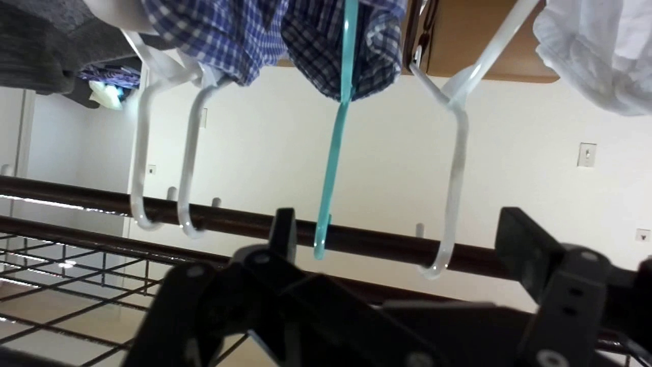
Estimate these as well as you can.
Prompt: What's the 3D distance point column 147, row 204 to point column 327, row 118? [cm] Leave out the unit.
Response: 180

Prompt: Which has the lower depth value, point column 629, row 220 or point column 382, row 321?
Response: point column 382, row 321

Prompt: Depth of point column 638, row 231 from the viewer? [cm] Leave out the unit.
Response: 173

Prompt: How far from point column 638, row 231 is point column 629, row 220? [cm] Leave out the unit.
Response: 6

Prompt: Which of point column 327, row 118 and point column 527, row 262 is the camera farther from?
Response: point column 327, row 118

